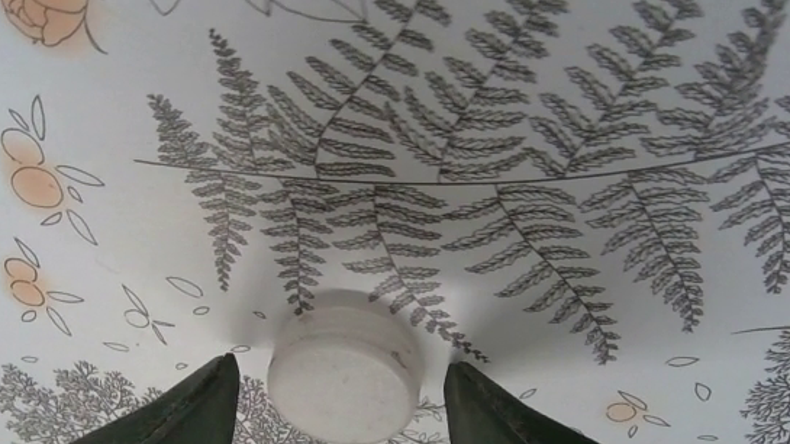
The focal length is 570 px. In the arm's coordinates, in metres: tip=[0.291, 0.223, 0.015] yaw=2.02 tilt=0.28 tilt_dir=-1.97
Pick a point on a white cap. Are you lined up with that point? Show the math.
White cap: at (344, 372)
Spot straight below the gripper: (339, 370)
Gap right in the picture ~ 0.002 m
Gap up in the picture ~ 0.007 m
Picture right, in the arm's axes = (cos(yaw), sin(yaw)) = (cos(2.02), sin(2.02)) = (-0.434, 0.901)
Picture up, in the arm's axes = (-sin(yaw), cos(yaw)) = (-0.901, -0.434)
Move = gap right * picture right + gap up * picture up = 0.002 * (-0.434, 0.901) + 0.007 * (-0.901, -0.434) = (-0.007, -0.001) m
New position = tip + move = (0.291, 0.223) + (-0.007, -0.001) = (0.284, 0.222) m
Distance to move = sqrt((-0.007)**2 + (-0.001)**2) = 0.007 m
Lined up (within 0.02 m)? 0.007 < 0.02, so yes
